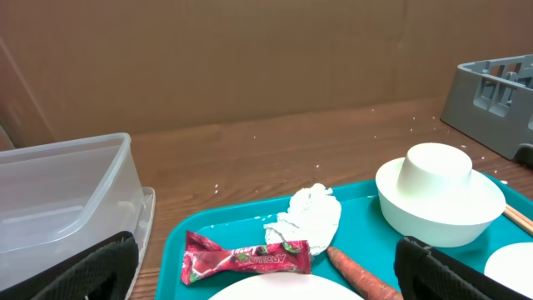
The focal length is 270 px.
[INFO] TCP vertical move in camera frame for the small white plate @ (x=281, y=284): down
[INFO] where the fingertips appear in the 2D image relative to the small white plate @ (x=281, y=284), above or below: above
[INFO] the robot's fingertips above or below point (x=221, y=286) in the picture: above
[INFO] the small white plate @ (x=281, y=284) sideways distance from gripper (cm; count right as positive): +1.4
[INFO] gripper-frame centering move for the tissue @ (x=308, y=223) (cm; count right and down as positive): (+4.5, +12.5)
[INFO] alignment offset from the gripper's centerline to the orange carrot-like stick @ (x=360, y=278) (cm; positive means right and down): (+8.6, +14.1)
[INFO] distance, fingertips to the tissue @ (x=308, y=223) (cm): 20.4
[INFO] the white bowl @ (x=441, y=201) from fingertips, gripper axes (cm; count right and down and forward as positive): (+16.9, +8.6, +14.1)
